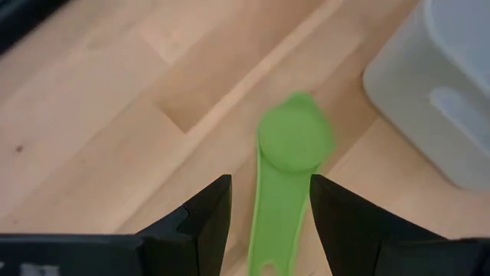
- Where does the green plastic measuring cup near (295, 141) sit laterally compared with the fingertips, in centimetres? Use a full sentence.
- The lateral shift required before the jaws line up with the green plastic measuring cup near (295, 141) is 2.2 cm to the right.
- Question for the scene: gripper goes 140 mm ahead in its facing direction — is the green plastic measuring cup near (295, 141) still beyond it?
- no
